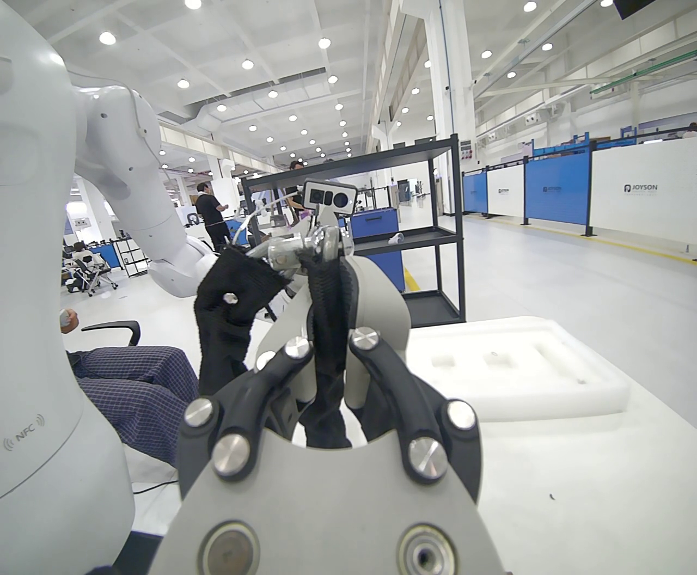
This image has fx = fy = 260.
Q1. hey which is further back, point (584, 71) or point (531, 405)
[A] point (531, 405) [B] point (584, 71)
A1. B

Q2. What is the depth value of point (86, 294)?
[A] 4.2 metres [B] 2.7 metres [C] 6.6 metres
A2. A

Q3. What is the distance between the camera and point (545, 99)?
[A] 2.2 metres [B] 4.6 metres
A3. B

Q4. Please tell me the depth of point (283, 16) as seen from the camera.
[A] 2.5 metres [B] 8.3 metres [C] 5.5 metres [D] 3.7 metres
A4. D

